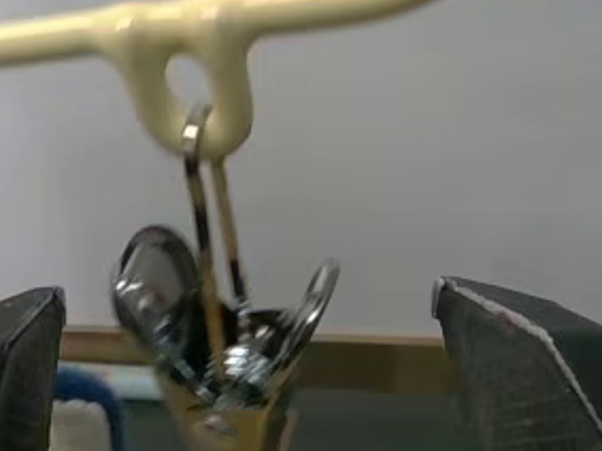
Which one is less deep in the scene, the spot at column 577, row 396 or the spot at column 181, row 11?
The spot at column 577, row 396.
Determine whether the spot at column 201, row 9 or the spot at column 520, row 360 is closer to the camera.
The spot at column 520, row 360.
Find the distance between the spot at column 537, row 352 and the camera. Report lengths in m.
0.084 metres.
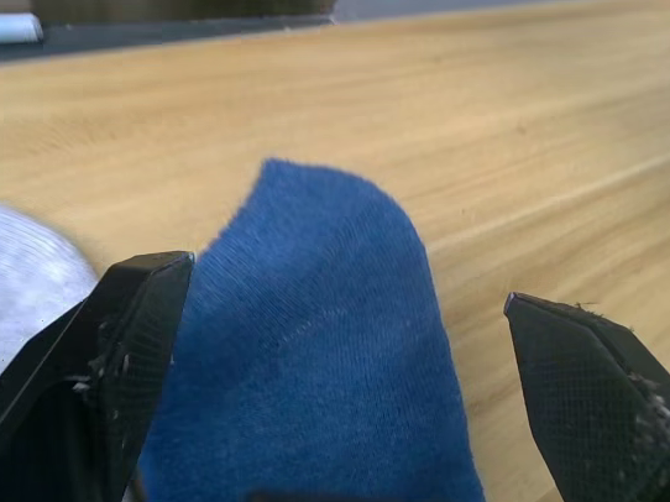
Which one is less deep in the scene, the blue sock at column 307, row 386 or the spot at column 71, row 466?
The spot at column 71, row 466.
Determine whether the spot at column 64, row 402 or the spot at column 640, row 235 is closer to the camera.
The spot at column 64, row 402.
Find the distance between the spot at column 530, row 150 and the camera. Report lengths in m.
0.247 metres.
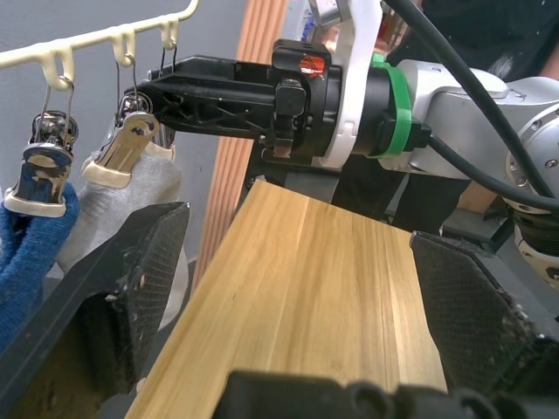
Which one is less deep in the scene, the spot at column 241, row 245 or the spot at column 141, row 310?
The spot at column 141, row 310.
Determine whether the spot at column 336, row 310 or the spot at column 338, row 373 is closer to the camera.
The spot at column 338, row 373.
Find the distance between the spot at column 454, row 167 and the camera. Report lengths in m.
0.171 metres.
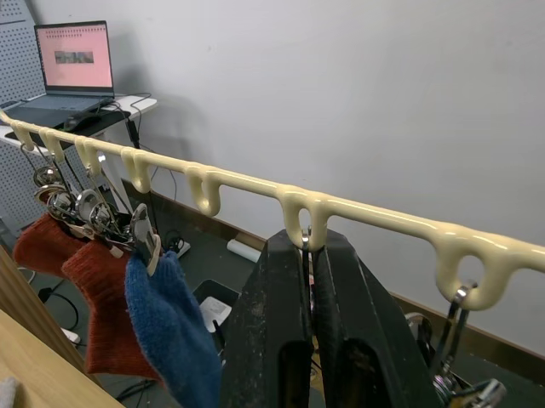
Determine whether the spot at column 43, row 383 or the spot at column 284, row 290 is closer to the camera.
The spot at column 284, row 290.
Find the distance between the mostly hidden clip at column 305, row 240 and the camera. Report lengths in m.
0.088 metres.
